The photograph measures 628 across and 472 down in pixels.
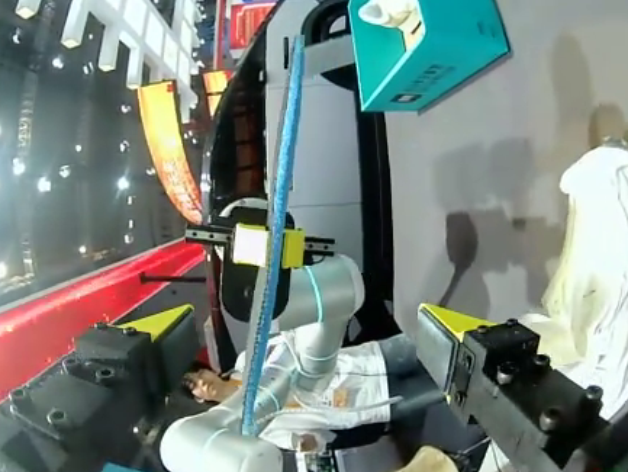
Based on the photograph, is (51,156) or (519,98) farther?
(51,156)

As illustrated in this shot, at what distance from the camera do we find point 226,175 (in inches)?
102.25

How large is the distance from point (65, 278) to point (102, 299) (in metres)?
0.90

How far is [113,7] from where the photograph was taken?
397.4 cm

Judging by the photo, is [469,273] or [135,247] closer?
[469,273]

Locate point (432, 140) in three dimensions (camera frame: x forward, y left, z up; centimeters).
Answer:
(61.1, -26.0, 20.3)

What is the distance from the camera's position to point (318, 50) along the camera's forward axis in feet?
2.30

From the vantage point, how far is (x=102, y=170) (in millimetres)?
4872

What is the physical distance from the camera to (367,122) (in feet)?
8.44

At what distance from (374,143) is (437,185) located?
2.12 metres

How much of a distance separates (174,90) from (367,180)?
5.40 meters

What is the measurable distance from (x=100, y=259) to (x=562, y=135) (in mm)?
6575

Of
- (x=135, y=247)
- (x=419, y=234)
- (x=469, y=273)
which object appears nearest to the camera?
(x=469, y=273)

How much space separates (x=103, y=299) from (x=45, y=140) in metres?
3.17

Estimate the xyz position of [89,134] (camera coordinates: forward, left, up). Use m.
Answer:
(4.421, 4.239, 1.784)

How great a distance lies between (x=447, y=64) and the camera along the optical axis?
37.4cm

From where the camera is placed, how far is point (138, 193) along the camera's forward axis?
589.1 centimetres

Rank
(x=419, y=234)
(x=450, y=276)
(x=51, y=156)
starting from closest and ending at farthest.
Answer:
(x=450, y=276), (x=419, y=234), (x=51, y=156)

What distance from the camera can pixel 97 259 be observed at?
4947mm

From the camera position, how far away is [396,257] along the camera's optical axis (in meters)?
0.95

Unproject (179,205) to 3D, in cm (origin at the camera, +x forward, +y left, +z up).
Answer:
(628.6, 295.9, 62.2)

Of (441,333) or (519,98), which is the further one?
(519,98)

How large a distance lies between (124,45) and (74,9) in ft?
5.37
